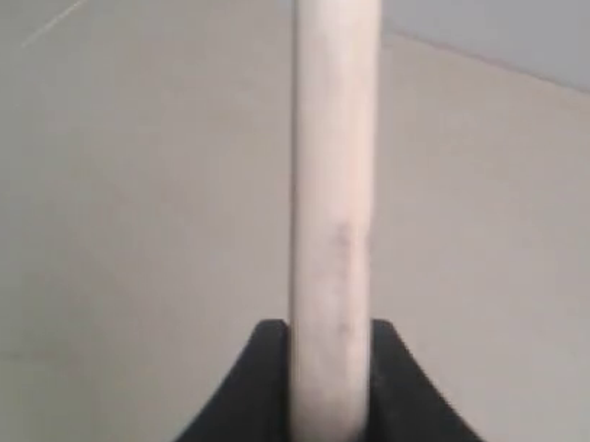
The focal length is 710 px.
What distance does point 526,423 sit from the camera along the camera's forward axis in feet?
1.14

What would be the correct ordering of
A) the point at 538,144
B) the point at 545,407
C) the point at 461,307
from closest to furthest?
the point at 545,407 → the point at 461,307 → the point at 538,144

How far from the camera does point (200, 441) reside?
0.08 meters

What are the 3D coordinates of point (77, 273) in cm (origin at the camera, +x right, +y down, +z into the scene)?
(-15.7, 3.7, 52.8)

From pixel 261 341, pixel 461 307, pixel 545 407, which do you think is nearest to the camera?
pixel 261 341

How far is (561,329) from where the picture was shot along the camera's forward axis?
36.9 cm

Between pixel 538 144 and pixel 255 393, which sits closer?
pixel 255 393

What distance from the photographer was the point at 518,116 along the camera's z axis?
471 mm

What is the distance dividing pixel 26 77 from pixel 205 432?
72.4 cm

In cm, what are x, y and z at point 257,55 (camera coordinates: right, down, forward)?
(-3.3, -14.5, 62.1)

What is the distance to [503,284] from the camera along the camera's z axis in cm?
39.7

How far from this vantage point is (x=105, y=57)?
71.0 centimetres

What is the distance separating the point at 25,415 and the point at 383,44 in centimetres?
37.1

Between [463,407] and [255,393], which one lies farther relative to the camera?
[463,407]

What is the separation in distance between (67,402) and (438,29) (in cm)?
36.4

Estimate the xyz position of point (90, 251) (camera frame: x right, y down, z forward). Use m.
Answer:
(-0.150, 0.022, 0.537)

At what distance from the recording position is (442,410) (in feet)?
0.29

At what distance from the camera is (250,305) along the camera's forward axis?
45.3 cm

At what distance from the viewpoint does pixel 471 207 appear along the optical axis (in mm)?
437

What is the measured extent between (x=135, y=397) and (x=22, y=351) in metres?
0.11

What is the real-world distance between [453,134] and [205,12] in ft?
1.08

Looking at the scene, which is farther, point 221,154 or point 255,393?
point 221,154

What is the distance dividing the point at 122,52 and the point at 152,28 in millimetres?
40
